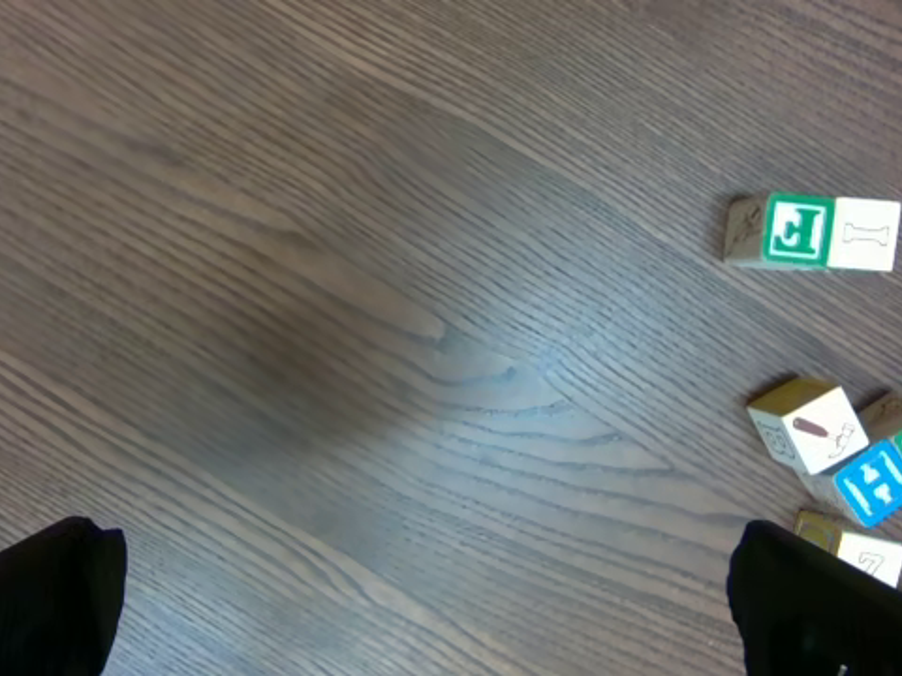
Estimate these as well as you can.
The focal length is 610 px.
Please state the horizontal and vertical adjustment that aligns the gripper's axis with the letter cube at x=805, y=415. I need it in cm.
17.9 cm to the right, 7.7 cm down

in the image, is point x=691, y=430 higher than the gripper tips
yes

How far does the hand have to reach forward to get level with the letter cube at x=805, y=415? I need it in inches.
6.2 in

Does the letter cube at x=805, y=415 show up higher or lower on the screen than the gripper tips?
higher

